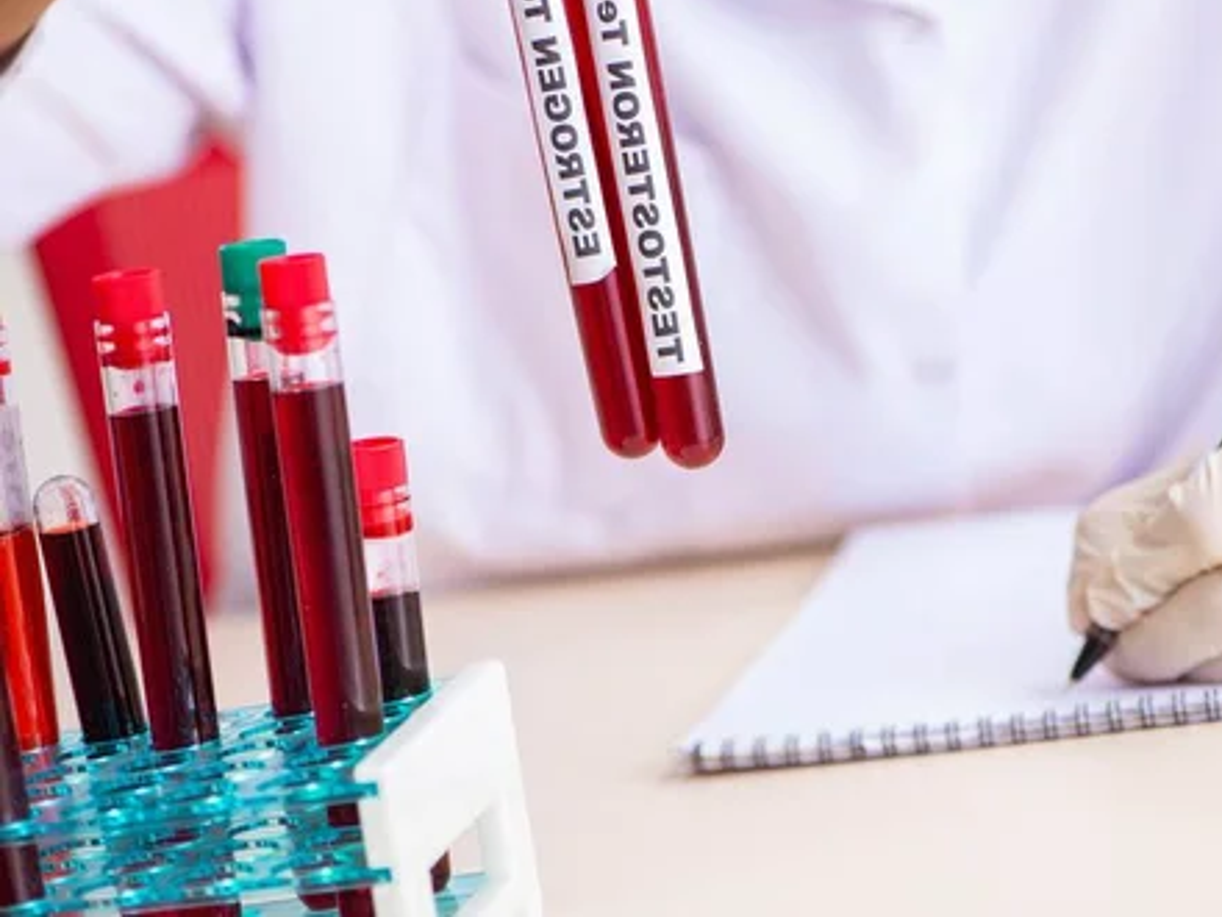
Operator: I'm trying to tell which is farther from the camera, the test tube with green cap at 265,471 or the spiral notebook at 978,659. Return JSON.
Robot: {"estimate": "spiral notebook"}
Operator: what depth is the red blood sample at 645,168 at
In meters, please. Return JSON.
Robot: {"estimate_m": 0.72}
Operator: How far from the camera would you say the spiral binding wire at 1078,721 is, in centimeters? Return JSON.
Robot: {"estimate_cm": 81}
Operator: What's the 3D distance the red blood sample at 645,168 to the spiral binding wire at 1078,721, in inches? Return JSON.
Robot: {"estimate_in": 7}
